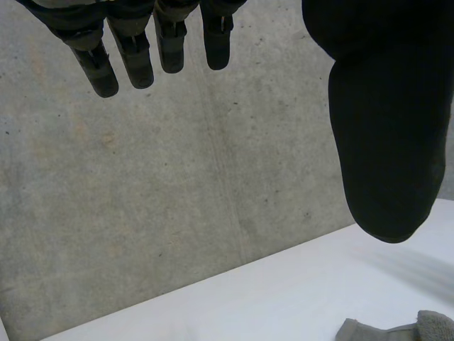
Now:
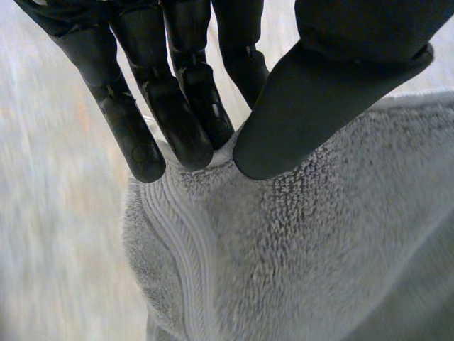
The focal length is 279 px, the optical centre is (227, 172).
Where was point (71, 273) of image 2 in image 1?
[38, 211]
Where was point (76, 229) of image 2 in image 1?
[40, 174]
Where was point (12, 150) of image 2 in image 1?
out of view
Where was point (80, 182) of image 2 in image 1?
[41, 132]
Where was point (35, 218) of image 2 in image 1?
[0, 162]
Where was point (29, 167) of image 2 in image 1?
out of view
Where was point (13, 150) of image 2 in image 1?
out of view
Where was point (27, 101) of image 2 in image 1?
out of view
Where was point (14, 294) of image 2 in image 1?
out of view
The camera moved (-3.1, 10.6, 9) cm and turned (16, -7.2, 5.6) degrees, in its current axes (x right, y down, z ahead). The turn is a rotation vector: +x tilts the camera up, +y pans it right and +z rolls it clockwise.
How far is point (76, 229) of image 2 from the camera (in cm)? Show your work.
Match in image 1: (40, 174)
Lens distortion: small
Corrected for the turn = (40, 174) rotated by (-16, 7.2, -5.6) degrees = (84, 268)
Parallax in y = 268 - 229 = 39 px
Pixels from centre = 268 - 172 = 96 px
Depth = (focal length · move down - pixels from centre · move ahead) / parallax = (279 · 10.6 - 96 · 9) / 39 = (2957.4 - 864) / 39 = 2093.4 / 39 = 53.7 cm
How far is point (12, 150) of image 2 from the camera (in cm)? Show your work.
Match in image 1: out of view, so can't triangulate
Estimated depth ≈ 56.1 cm
